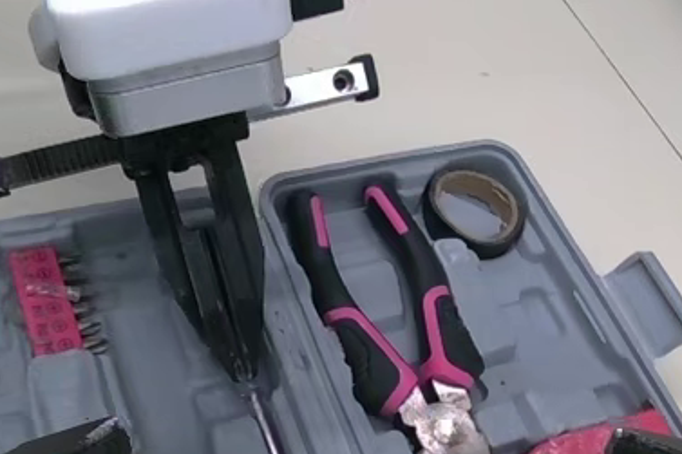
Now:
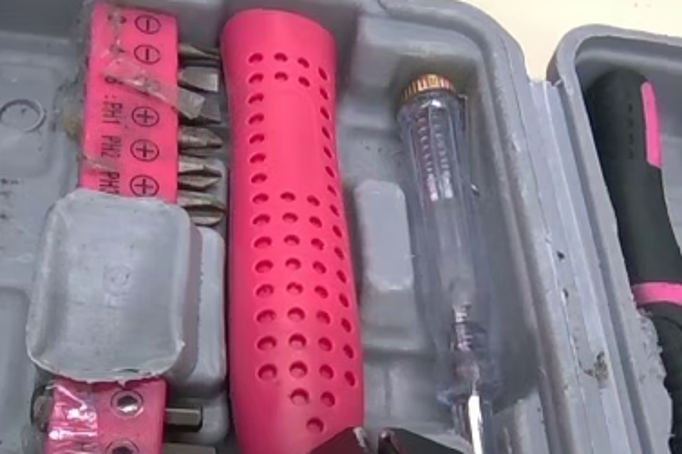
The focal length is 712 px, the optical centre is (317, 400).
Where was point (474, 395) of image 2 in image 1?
[253, 394]
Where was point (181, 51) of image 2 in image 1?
[61, 262]
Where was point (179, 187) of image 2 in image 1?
[82, 337]
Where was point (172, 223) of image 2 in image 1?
[84, 358]
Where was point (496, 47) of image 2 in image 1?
hidden
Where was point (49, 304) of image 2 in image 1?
[41, 415]
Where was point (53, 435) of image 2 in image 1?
out of view
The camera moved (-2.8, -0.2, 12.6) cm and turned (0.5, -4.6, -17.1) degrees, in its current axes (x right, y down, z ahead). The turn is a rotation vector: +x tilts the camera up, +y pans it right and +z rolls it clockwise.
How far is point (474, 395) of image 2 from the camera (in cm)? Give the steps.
In image 1: (253, 394)
Lens distortion: small
Corrected for the turn = (253, 394) rotated by (-0.5, 4.6, 17.1) degrees = (313, 390)
Disparity in x = 313 - 474 = -161 px
Pixels from centre = 313 - 317 = -4 px
Depth = (focal length * move right - pixels from centre * move ahead) / disparity = (712 * (-2.8) - (-4) * 12.6) / (-161) = (-1993.6 - (-50.4)) / (-161) = -1943.2 / (-161) = 12.1 cm
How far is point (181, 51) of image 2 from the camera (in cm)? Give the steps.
In image 1: (61, 262)
Lens distortion: small
Corrected for the turn = (61, 262) rotated by (-0.5, 4.6, 17.1) degrees = (173, 212)
Disparity in y = 212 - 51 = 161 px
Pixels from centre = 212 - 400 = -188 px
Depth = (focal length * move down - pixels from centre * move ahead) / disparity = (712 * (-0.2) - (-188) * 12.6) / 161 = (-142.4 - (-2368.8)) / 161 = 2226.4 / 161 = 13.8 cm
